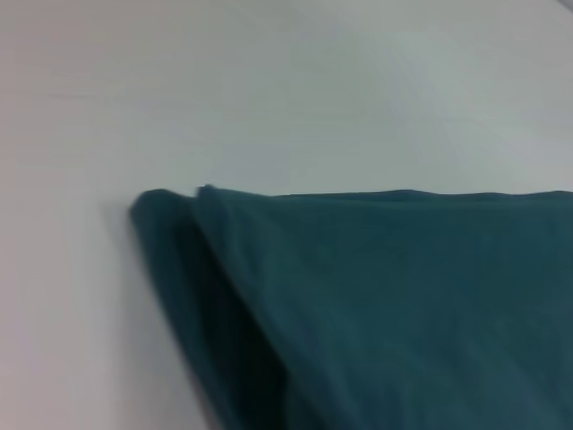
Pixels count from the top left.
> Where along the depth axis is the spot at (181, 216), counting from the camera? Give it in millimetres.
Approximately 309mm.
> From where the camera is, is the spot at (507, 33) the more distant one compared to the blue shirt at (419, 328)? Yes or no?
yes
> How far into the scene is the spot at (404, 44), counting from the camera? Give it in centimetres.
It's 60.7cm away.
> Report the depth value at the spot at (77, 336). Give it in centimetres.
The camera is 24.6cm from the spot at (77, 336).
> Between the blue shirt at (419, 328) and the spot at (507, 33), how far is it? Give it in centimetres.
I get 55.7cm.
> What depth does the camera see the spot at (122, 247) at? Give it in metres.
0.288m from the camera.
